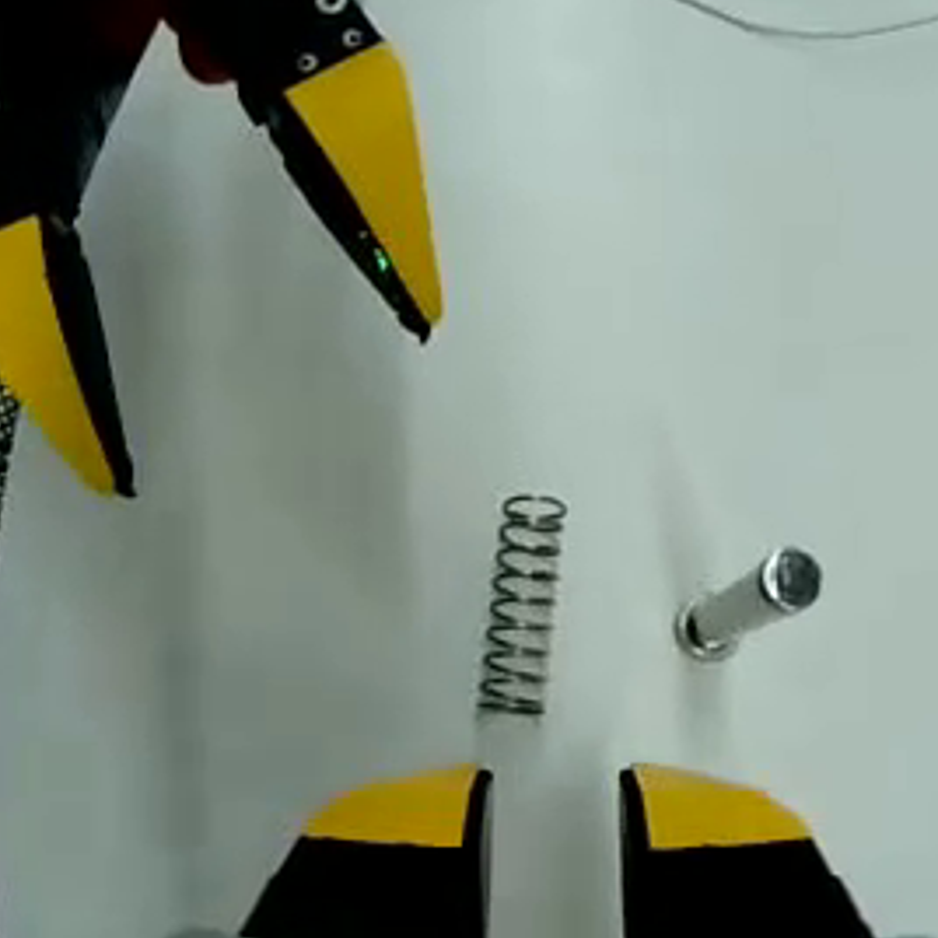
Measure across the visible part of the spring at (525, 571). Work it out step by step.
Physical size: about 5.4 cm
Endpoints: (510, 711), (534, 495)
Size in pixels = sqrt((534 - 510)^2 + (711 - 495)^2) = 217 px
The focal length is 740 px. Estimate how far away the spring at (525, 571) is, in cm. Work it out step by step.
Distance from the camera = focal length * physical size / size in pixels = 740 * 5.4 / 217 = 18.4 cm
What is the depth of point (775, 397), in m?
0.206
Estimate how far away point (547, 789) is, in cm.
15.7
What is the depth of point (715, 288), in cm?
22.0
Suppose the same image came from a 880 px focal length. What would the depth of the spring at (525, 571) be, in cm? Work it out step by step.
Distance from the camera = focal length * physical size / size in pixels = 880 * 5.4 / 217 = 21.9 cm
